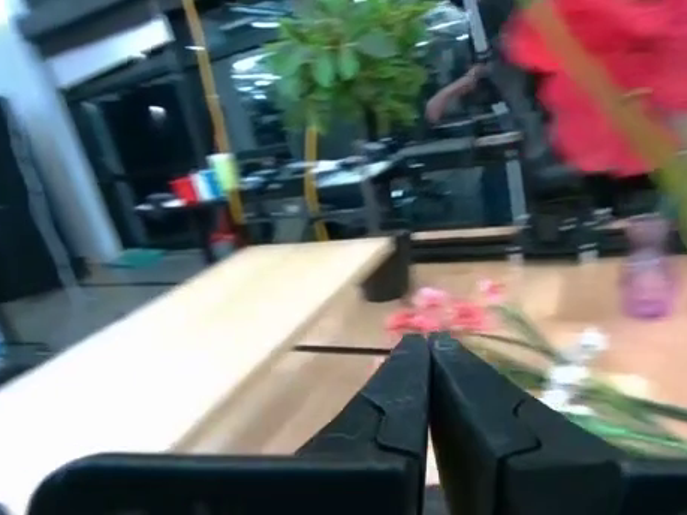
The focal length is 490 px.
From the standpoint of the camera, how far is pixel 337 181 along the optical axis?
231.5cm

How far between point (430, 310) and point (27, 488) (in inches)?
14.80

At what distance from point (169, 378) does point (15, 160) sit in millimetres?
4150

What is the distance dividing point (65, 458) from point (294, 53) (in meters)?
0.47

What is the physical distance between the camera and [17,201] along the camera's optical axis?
3673 millimetres

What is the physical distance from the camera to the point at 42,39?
4.19 m

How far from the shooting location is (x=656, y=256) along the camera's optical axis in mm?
502

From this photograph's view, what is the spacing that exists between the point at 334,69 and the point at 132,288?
152.53 inches

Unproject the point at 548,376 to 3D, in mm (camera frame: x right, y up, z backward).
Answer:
(195, -113, -447)

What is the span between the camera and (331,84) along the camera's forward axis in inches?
21.69

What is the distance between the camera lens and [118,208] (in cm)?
474.4

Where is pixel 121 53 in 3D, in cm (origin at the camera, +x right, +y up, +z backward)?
(-182.4, 168.9, -411.0)

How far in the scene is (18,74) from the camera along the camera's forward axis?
4.05 m

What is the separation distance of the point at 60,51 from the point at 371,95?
15.101ft

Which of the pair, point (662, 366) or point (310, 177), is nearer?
point (662, 366)

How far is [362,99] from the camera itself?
0.58m

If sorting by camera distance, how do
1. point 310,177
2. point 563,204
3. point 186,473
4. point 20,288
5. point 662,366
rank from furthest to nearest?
1. point 20,288
2. point 310,177
3. point 563,204
4. point 662,366
5. point 186,473

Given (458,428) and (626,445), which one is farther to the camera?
(626,445)

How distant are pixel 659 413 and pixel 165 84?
4482mm

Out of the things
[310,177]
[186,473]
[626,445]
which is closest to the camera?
[186,473]

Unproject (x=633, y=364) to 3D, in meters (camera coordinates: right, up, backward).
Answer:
(0.282, -0.104, -0.451)

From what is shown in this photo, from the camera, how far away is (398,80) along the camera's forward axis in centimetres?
60.6

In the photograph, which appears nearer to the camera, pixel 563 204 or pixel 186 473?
pixel 186 473
